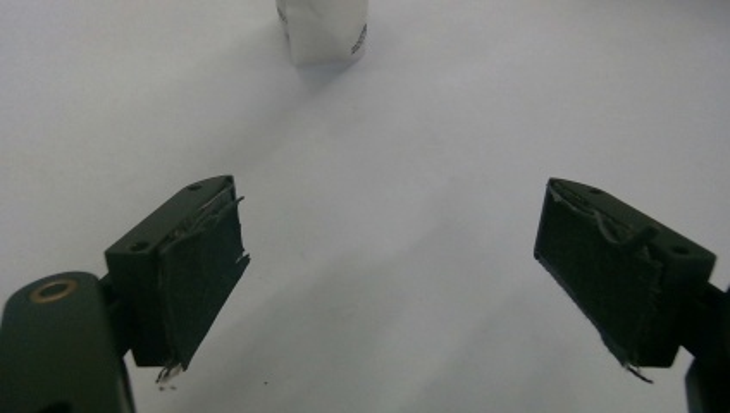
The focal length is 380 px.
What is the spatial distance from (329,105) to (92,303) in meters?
0.137

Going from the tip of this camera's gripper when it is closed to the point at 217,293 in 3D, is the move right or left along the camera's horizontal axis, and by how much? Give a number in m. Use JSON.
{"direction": "left", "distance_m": 0.044}

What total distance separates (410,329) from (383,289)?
1.7 centimetres

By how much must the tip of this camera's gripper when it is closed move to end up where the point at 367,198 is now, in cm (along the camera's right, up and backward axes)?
(-0.9, 0.5, -4.2)

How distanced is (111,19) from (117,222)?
5.18 inches

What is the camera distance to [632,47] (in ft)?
0.711

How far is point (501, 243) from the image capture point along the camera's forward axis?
0.481ft

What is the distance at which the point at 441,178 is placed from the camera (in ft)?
0.528

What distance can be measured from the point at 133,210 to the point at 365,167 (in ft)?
0.308

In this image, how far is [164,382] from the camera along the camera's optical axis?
11.4 cm

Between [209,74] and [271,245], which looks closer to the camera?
[271,245]

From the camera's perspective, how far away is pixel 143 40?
0.640 feet

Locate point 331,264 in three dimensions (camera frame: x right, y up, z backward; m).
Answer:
(-0.012, -0.021, -0.138)

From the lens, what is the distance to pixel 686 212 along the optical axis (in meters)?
0.159

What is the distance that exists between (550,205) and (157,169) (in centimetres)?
14.7

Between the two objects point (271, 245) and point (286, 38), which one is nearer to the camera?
point (271, 245)

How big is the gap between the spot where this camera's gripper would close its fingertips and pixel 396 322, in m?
0.042

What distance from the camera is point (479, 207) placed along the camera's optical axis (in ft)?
0.506

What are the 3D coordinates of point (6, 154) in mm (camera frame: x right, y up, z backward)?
(-149, 22, -154)

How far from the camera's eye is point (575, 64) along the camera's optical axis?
20.5 centimetres

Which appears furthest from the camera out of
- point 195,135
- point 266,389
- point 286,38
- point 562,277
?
point 286,38

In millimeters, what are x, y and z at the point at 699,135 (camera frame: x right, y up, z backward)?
(165, 36, -183)

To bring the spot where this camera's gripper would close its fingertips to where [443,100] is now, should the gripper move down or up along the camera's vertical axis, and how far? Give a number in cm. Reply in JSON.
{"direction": "up", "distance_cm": 5.5}

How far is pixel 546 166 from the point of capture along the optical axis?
16.8 cm

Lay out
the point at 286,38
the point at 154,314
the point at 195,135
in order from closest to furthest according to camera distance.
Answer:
the point at 154,314 < the point at 195,135 < the point at 286,38

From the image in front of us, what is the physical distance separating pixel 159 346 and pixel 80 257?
9.2 centimetres

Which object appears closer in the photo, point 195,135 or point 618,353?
point 618,353
